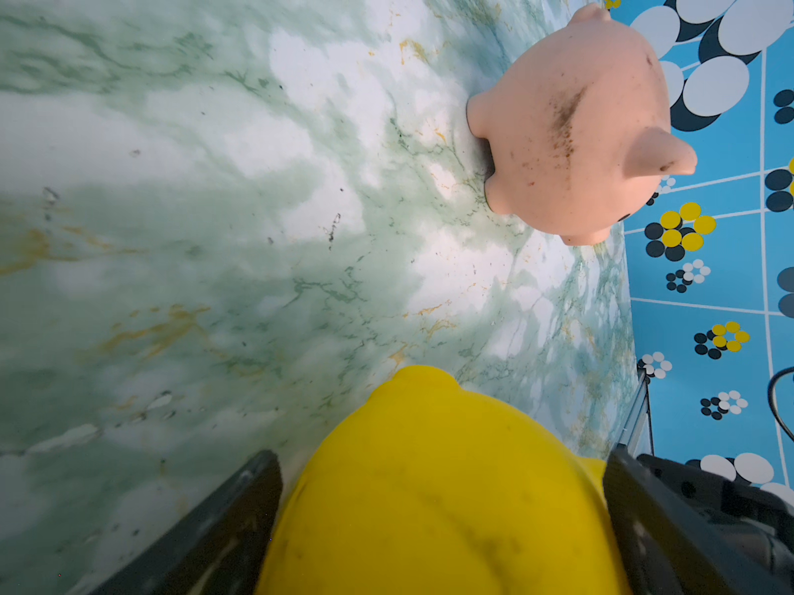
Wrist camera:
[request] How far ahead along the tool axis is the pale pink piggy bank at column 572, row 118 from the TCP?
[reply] Along where the gripper points, the separation between its tips and the pale pink piggy bank at column 572, row 118 is 12.0 cm.
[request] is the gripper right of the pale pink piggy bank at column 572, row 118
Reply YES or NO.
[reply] NO
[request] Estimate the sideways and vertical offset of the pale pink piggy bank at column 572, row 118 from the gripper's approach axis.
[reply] To line the gripper up with the pale pink piggy bank at column 572, row 118 in its own frame, it should move 6.9 cm right and 8.0 cm up.
